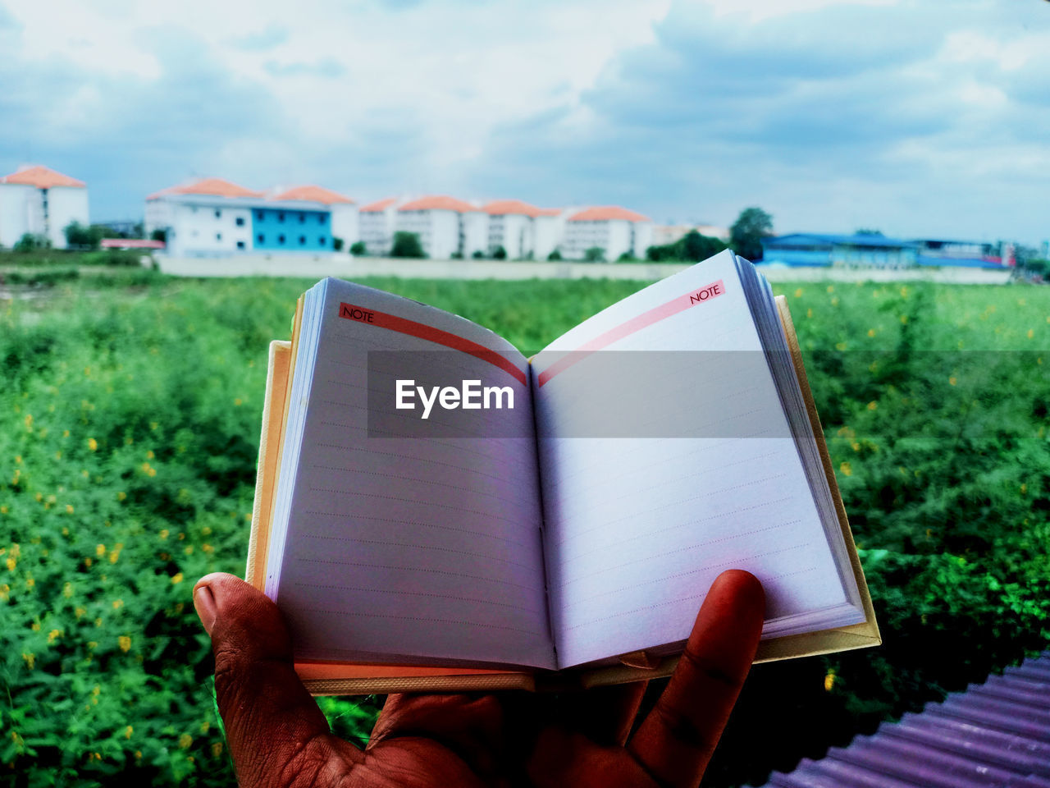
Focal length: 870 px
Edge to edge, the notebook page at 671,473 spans 0.067 metres.
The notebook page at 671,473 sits 0.222 metres from the camera.
